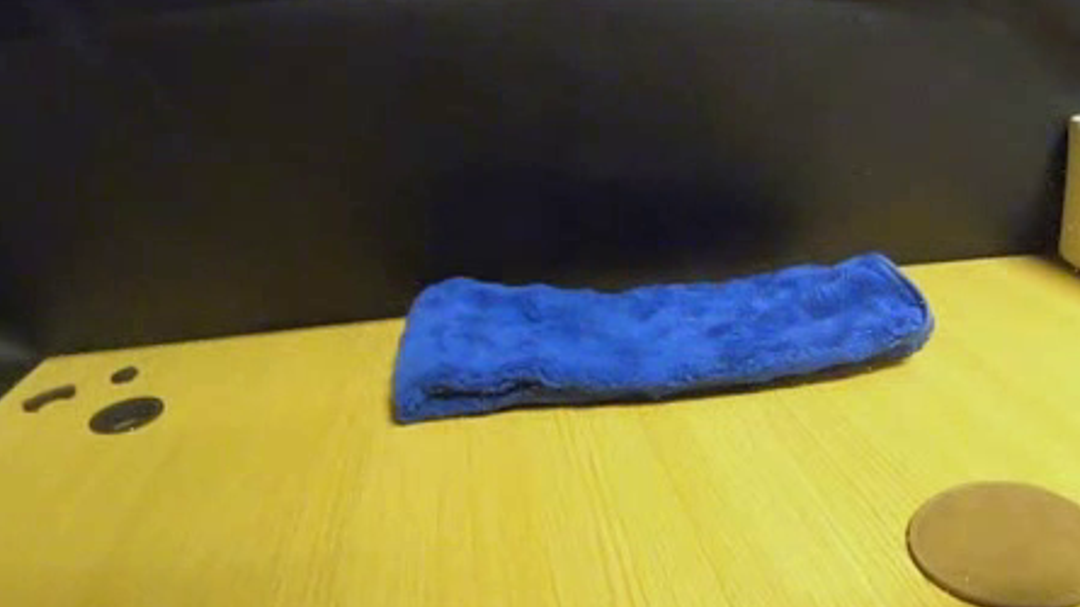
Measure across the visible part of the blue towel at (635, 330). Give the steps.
Real size: about 33.4 cm
Endpoints: (398, 353), (925, 304)
Size in the image = sqrt((925 - 398)^2 + (353 - 304)^2) = 529 px
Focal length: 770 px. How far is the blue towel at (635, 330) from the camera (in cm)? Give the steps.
Distance = focal length * real size / size in the image = 770 * 33.4 / 529 = 48.6 cm
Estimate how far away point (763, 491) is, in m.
0.35
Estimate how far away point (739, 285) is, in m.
0.56
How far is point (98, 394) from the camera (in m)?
0.51
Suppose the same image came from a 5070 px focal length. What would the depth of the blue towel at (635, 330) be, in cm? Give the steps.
Distance = focal length * real size / size in the image = 5070 * 33.4 / 529 = 320.1 cm
